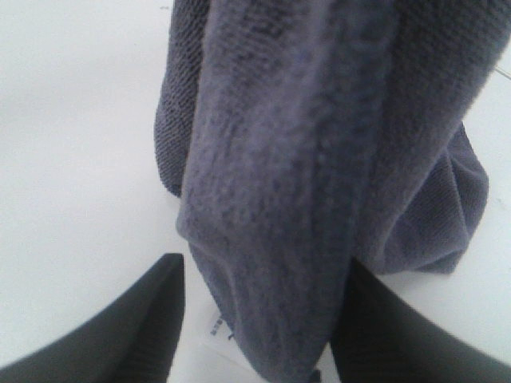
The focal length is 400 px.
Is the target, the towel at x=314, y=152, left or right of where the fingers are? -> right
